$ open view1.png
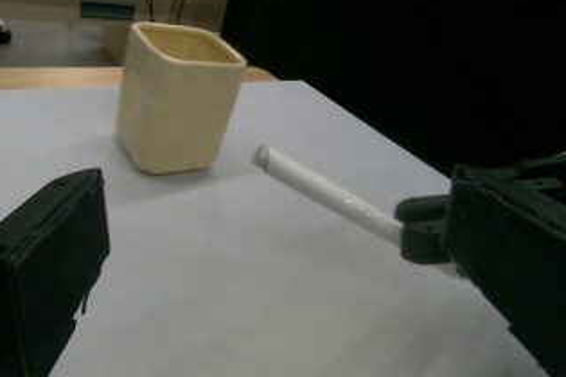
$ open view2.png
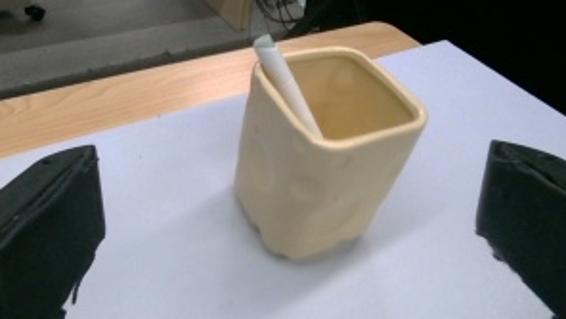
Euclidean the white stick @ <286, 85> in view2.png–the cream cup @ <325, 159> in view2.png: 2 inches
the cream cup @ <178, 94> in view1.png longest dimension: 5 inches
